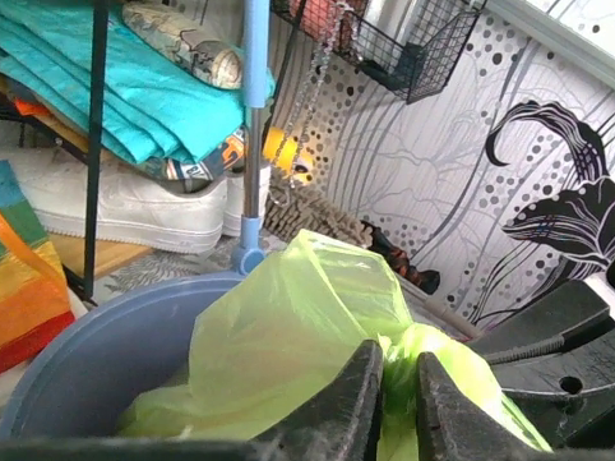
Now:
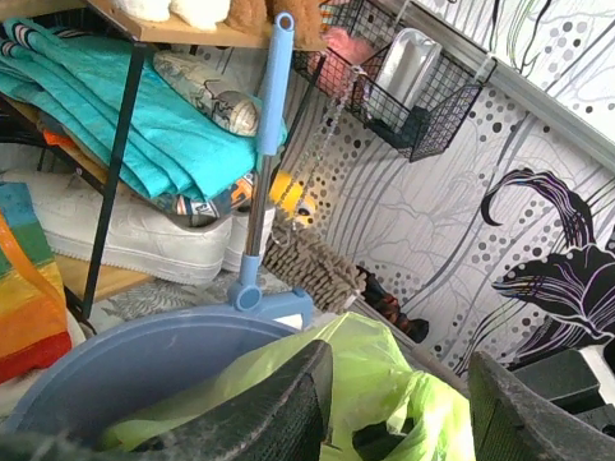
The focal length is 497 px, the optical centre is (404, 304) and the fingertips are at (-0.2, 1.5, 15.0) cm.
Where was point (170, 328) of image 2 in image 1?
[169, 298]
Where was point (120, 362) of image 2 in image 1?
[122, 335]
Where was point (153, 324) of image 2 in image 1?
[151, 295]
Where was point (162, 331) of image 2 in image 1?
[161, 301]
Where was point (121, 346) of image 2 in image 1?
[120, 320]
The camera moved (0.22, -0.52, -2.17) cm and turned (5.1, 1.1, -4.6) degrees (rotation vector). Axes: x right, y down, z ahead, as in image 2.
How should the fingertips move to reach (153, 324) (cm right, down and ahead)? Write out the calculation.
In image 1: (151, 295)
Lens distortion: small
With the camera's turn undone = (151, 295) rotated by (-5.1, -1.1, 4.6) degrees = (139, 318)
Disparity in x = 139 − 153 = -14 px
Pixels from centre = 139 − 404 = -265 px
Depth = (focal length × move right − pixels from centre × move ahead) ÷ disparity = (497 × 0.22 − (-265) × (-2.17)) ÷ (-14) = (109.34 − 575.05) ÷ (-14) = -465.71 ÷ (-14) = 33.3 cm
Right of the camera = (x − centre x) × depth ÷ focal length = (153 − 404) × 33.3 ÷ 497 = -16.8 cm
Down from the camera = (y − centre y) × depth ÷ focal length = (324 − 304) × 33.3 ÷ 497 = 1.3 cm
From the fingertips = (right, down, depth) − fingertips = (-16.8, 1.3, 33.3) − (-0.2, 1.5, 15.0) = (-16.6, -0.2, 18.3) cm
Would the fingertips close on that exact spot? no
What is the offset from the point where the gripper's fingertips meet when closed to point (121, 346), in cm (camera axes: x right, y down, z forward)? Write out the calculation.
In image 1: (120, 320)
Lens distortion: small
With the camera's turn undone = (120, 320) rotated by (-5.1, -1.1, 4.6) degrees = (104, 341)
Disparity in x = 104 − 121 = -17 px
Pixels from centre = 104 − 404 = -300 px
Depth = (focal length × move right − pixels from centre × move ahead) ÷ disparity = (497 × 0.22 − (-300) × (-2.17)) ÷ (-17) = (109.34 − 651) ÷ (-17) = -541.66 ÷ (-17) = 31.9 cm
Right of the camera = (x − centre x) × depth ÷ focal length = (121 − 404) × 31.9 ÷ 497 = -18.2 cm
Down from the camera = (y − centre y) × depth ÷ focal length = (346 − 304) × 31.9 ÷ 497 = 2.7 cm
From the fingertips = (right, down, depth) − fingertips = (-18.2, 2.7, 31.9) − (-0.2, 1.5, 15.0) = (-18.0, 1.2, 16.9) cm
Would the fingertips close on that exact spot? no
